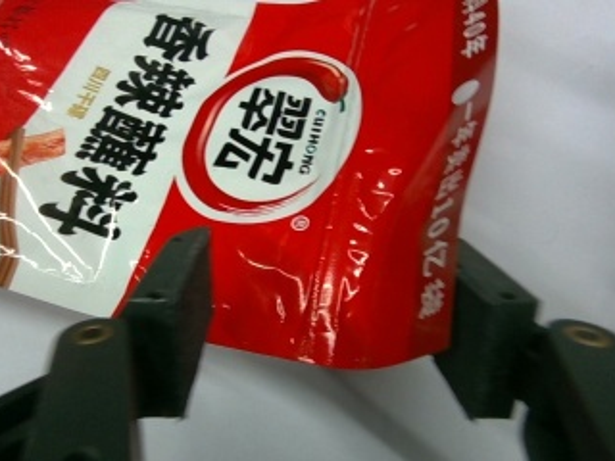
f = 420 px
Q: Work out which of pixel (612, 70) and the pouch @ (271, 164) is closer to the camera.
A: the pouch @ (271, 164)
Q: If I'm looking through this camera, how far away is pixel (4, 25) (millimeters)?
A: 157 mm
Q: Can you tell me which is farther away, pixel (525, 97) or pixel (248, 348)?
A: pixel (525, 97)
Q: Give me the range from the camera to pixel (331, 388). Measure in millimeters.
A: 119 mm
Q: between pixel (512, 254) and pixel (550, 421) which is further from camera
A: pixel (512, 254)
